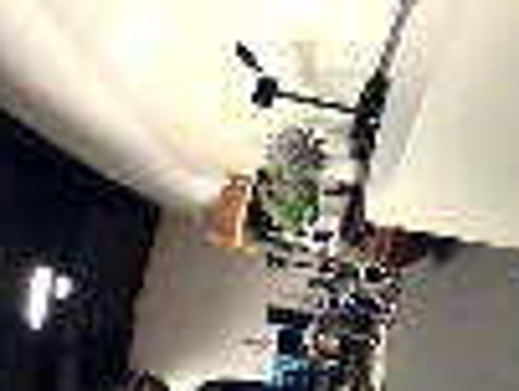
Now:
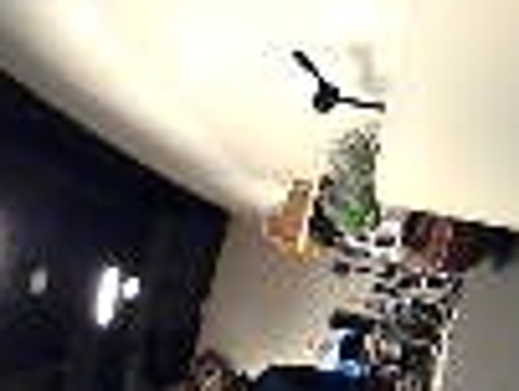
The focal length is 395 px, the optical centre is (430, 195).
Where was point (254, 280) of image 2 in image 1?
[187, 277]
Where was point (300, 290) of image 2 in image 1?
[235, 286]
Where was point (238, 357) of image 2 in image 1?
[172, 355]
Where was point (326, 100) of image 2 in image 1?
[265, 94]
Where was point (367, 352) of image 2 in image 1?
[306, 347]
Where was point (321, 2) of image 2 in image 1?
out of view
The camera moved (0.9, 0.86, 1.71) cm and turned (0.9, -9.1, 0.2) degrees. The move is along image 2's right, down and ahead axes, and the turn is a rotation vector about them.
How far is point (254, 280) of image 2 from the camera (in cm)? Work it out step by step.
Same point in image 1: (187, 277)
Lens distortion: too large to triangulate
Estimated depth ≈ 517.4 cm
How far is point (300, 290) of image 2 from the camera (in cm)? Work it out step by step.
Same point in image 1: (235, 286)
Lens distortion: too large to triangulate
Estimated depth ≈ 515.7 cm
